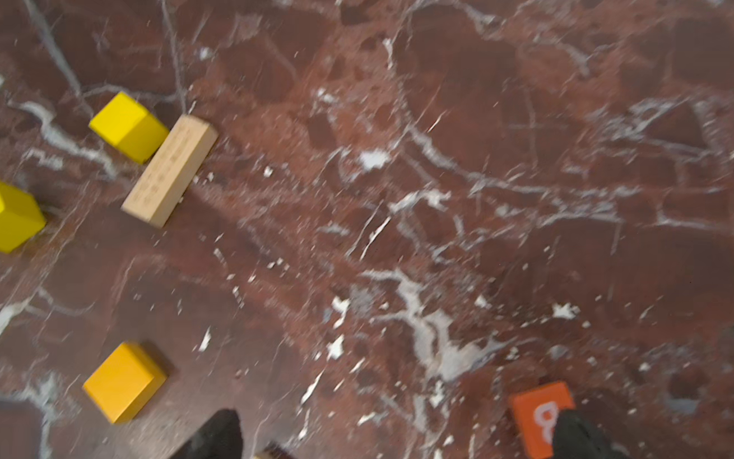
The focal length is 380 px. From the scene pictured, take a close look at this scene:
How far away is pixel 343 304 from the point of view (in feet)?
0.813

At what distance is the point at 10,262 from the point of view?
285mm

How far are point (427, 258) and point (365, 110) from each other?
118 millimetres

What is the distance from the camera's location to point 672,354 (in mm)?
216

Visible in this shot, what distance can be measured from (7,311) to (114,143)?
12.6cm

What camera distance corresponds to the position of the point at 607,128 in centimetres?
26.2

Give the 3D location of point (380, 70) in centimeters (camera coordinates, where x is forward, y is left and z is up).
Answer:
(29.9, -1.1, 12.0)

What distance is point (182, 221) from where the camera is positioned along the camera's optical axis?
0.279 metres

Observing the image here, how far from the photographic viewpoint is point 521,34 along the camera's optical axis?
29.4 centimetres

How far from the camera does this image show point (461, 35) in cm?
30.0

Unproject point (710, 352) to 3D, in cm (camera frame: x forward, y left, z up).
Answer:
(21.4, -20.5, -6.8)

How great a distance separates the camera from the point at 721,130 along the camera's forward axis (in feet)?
0.825

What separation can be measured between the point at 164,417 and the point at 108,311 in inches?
3.03

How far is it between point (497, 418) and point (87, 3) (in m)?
0.464

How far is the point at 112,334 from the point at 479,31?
33.7 cm

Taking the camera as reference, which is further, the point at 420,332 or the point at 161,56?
the point at 161,56

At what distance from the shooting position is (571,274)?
236mm

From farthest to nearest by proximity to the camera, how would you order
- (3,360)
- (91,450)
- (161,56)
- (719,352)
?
(161,56) > (3,360) > (91,450) > (719,352)

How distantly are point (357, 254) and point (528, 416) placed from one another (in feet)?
0.438

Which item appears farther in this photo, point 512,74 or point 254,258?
point 512,74

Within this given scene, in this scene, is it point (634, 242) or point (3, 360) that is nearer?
point (634, 242)

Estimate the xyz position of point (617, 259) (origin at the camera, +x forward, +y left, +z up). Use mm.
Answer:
(235, -163, -18)

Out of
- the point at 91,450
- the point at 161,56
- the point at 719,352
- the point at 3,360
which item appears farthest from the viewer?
the point at 161,56
